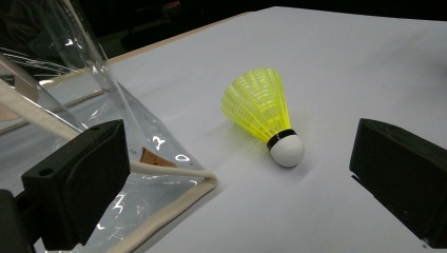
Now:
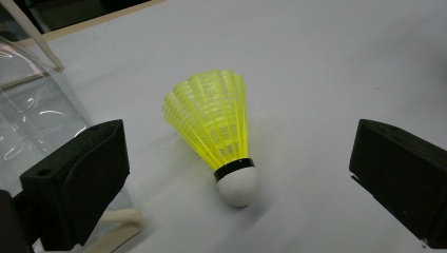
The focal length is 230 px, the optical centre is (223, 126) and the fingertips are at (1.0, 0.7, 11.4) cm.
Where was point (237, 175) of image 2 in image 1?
[285, 140]
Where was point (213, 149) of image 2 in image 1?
[266, 123]
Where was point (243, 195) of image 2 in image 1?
[292, 155]
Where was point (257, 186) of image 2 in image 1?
[302, 148]
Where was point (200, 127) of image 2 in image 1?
[255, 108]
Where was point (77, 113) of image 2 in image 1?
[142, 116]
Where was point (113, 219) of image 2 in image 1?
[195, 175]
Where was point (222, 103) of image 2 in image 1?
[270, 91]
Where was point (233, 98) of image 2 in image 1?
[277, 88]
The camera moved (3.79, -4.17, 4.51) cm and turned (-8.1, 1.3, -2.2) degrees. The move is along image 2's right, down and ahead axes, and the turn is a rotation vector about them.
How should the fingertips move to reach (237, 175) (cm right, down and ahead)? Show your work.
Same point in image 1: (285, 140)
Lens distortion: small
Without the rotation = (285, 140) rotated by (8.1, -1.3, 2.2) degrees = (280, 110)
Disparity in y = 110 - 175 = -65 px
Pixels from centre = 110 - 126 = -16 px
Depth = (focal length · move down - pixels from centre · move ahead) / disparity = (230 · (-4.17) - (-16) · 4.51) / (-65) = (-959.1 - (-72.16)) / (-65) = -886.94 / (-65) = 13.6 cm
Right of the camera = (x - centre x) · depth / focal length = (237 - 223) · 13.6 / 230 = 0.8 cm
Down from the camera = (y - centre y) · depth / focal length = (175 - 126) · 13.6 / 230 = 2.9 cm
Offset = (right, down, depth) - fingertips = (0.8, 2.9, 13.6) - (1.0, 0.7, 11.4) = (-0.2, 2.2, 2.2) cm
Would closing now pinch that exact spot? no
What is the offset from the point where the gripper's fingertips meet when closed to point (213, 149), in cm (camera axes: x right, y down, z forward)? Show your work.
Same point in image 1: (266, 123)
Lens distortion: small
Without the rotation = (266, 123) rotated by (8.1, -1.3, 2.2) degrees = (262, 92)
Disparity in y = 92 - 149 = -57 px
Pixels from centre = 92 - 126 = -34 px
Depth = (focal length · move down - pixels from centre · move ahead) / disparity = (230 · (-4.17) - (-34) · 4.51) / (-57) = (-959.1 - (-153.34)) / (-57) = -805.76 / (-57) = 14.1 cm
Right of the camera = (x - centre x) · depth / focal length = (213 - 223) · 14.1 / 230 = -0.6 cm
Down from the camera = (y - centre y) · depth / focal length = (149 - 126) · 14.1 / 230 = 1.4 cm
Offset = (right, down, depth) - fingertips = (-0.6, 1.4, 14.1) - (1.0, 0.7, 11.4) = (-1.6, 0.7, 2.7) cm
Would closing now pinch that exact spot? no
